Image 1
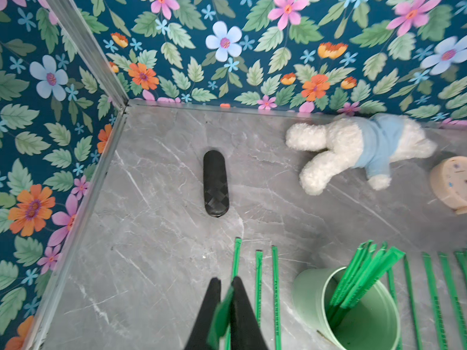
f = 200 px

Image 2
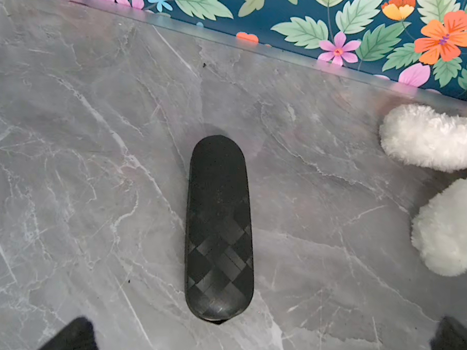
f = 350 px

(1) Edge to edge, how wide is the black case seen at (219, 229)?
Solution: About 0.060 meters.
